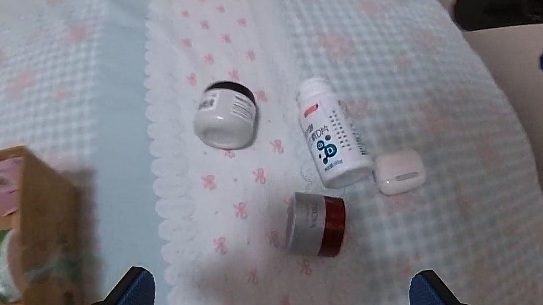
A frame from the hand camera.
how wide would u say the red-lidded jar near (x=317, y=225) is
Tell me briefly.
About 0.046 meters across.
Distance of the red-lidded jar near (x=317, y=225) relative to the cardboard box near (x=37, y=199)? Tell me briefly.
approx 0.225 meters
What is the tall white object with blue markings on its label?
It is a plastic bottle with a white cap.
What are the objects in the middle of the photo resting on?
A patterned bedspread or cloth
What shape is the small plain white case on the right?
Rounded rectangle
